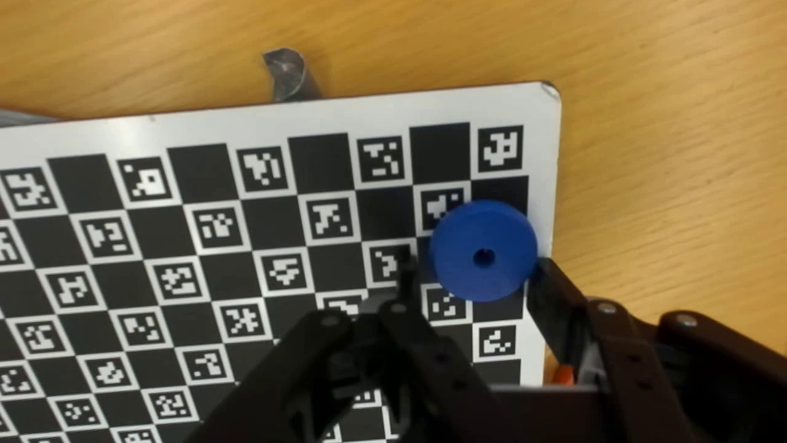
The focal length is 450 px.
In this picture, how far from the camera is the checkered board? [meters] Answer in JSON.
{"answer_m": 0.159}
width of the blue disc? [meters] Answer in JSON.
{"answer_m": 0.036}
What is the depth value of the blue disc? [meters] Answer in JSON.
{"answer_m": 0.154}
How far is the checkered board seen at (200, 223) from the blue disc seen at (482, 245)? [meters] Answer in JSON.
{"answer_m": 0.099}
